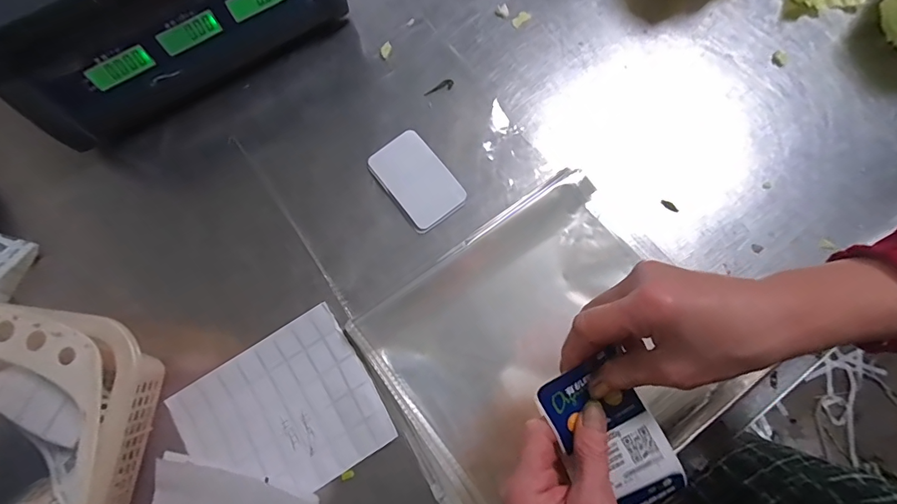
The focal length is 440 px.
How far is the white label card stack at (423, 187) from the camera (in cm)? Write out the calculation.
Opposite edges: (387, 143), (447, 216)
True size ≈ 9.7 cm
Size in the image = √((447 - 387)² + (216 - 143)²) = 94 px
Depth = focal length × true size / size in the image = 440 × 9.7 / 94 = 45.4 cm
